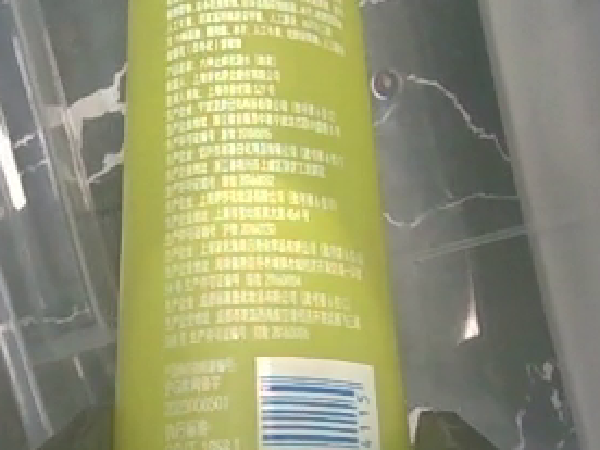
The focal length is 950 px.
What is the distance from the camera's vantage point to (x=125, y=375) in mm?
138

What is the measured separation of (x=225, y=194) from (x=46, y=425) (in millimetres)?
107

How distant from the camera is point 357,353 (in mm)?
136

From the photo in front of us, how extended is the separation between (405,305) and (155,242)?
0.104m

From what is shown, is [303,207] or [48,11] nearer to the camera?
[303,207]

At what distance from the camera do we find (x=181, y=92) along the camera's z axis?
150mm

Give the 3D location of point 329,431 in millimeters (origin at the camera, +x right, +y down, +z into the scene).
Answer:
(4, 28, 127)

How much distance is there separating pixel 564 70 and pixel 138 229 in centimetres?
13.3

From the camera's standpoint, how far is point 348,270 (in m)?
0.141

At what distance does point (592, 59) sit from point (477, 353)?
0.256 ft

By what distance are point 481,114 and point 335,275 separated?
0.360 ft

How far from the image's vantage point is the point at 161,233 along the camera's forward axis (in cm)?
14.2

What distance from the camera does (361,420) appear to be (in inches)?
5.14

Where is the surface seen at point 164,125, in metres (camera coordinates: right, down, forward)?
(-0.021, -0.015, 0.150)

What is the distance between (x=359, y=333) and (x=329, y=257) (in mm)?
12

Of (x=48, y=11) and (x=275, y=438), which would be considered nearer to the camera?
(x=275, y=438)

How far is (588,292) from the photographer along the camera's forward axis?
0.239 metres

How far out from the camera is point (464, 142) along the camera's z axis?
235 mm

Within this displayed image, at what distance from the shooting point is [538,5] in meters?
0.236

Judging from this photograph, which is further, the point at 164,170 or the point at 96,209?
the point at 96,209

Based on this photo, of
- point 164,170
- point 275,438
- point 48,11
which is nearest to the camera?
point 275,438

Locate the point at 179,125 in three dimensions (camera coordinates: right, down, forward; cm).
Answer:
(-1.9, -1.5, 14.8)

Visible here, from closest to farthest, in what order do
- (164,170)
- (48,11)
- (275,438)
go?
(275,438) → (164,170) → (48,11)
